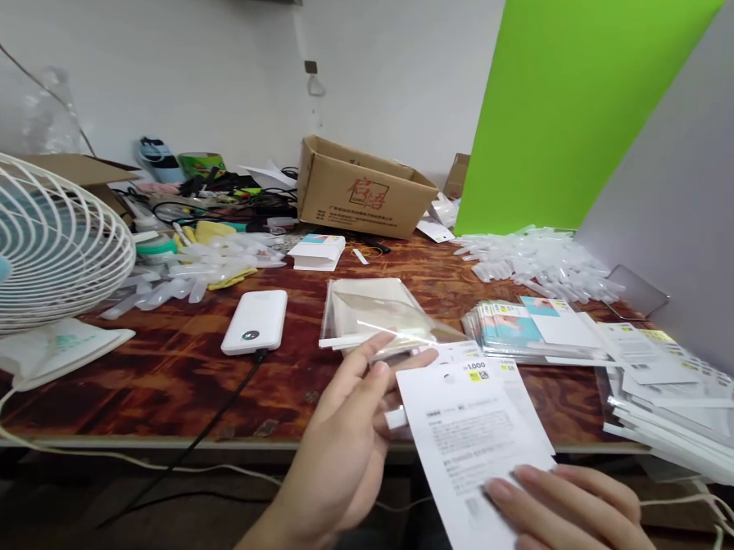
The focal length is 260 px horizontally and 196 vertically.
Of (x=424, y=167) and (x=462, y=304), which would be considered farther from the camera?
(x=424, y=167)

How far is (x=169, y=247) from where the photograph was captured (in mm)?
585

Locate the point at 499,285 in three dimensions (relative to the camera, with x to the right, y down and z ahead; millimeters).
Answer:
(293, 30, 531)

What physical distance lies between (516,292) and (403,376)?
1.434ft

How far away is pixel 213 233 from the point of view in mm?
615

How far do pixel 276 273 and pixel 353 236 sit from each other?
0.26 m

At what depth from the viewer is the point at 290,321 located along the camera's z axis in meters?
0.45

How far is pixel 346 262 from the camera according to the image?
0.63 m

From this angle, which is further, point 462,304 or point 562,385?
point 462,304

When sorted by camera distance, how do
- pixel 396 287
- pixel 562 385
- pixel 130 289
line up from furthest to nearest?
pixel 130 289
pixel 396 287
pixel 562 385

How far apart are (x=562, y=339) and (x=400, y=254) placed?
1.404ft

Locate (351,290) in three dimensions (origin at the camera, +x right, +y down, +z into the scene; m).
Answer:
(-0.025, 0.035, 0.444)

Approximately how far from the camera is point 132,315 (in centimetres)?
47.2

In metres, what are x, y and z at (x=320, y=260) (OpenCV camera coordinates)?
(-0.099, -0.042, 0.596)

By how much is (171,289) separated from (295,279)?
0.658 feet

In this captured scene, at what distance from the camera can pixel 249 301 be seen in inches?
17.91

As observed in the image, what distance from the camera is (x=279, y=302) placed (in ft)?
1.49

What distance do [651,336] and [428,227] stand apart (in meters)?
0.61

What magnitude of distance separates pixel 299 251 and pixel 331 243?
0.08 metres

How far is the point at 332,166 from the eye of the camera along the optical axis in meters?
0.55

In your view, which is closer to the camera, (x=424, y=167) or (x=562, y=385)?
(x=562, y=385)

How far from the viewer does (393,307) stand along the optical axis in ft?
0.99

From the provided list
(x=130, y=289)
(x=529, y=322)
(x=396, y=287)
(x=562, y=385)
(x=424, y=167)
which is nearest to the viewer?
(x=562, y=385)
